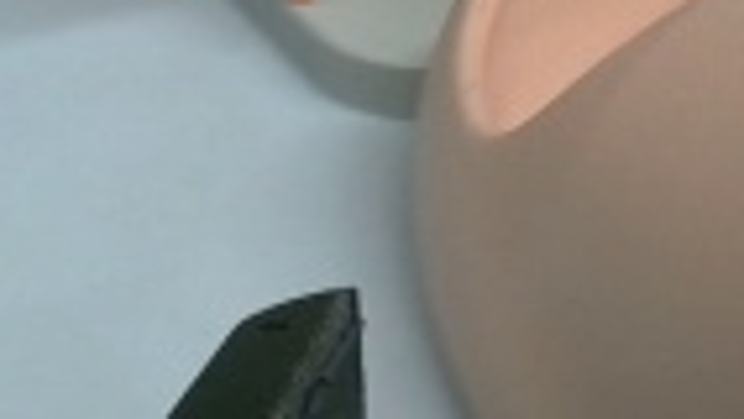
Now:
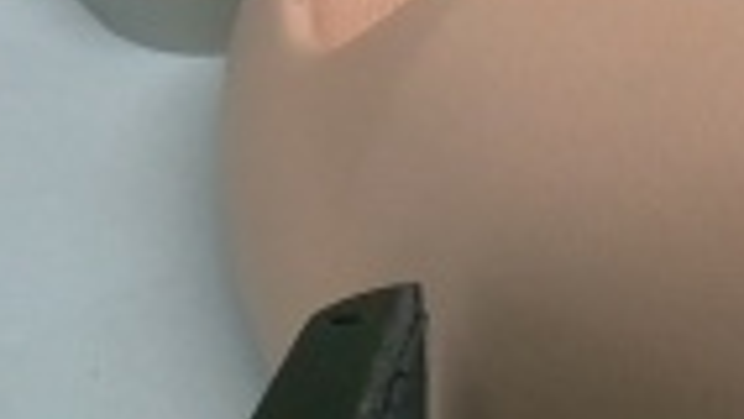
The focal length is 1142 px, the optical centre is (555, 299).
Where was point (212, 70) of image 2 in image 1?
[408, 134]
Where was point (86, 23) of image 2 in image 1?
[299, 84]
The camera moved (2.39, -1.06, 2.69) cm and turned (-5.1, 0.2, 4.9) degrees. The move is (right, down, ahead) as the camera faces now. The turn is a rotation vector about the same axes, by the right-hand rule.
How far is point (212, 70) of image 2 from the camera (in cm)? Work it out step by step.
Match in image 1: (408, 134)
Lens distortion: small
Corrected for the turn = (408, 134) rotated by (5.1, -0.2, -4.9) degrees = (383, 42)
Shift in x = 383 − 212 = 171 px
Pixels from centre = 383 − 555 = -172 px
Depth = (focal length × move right − pixels from centre × move ahead) ÷ shift = (1142 × 2.39 − (-172) × 2.69) ÷ 171 = (2729.38 − (-462.68)) ÷ 171 = 3192.06 ÷ 171 = 18.7 cm
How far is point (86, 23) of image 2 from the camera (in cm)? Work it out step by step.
Match in image 1: (299, 84)
Lens distortion: small
Corrected for the turn = (299, 84) rotated by (5.1, -0.2, -4.9) degrees = (267, 0)
Shift in x = 267 − 86 = 181 px
Pixels from centre = 267 − 555 = -288 px
Depth = (focal length × move right − pixels from centre × move ahead) ÷ shift = (1142 × 2.39 − (-288) × 2.69) ÷ 181 = (2729.38 − (-774.72)) ÷ 181 = 3504.1 ÷ 181 = 19.4 cm
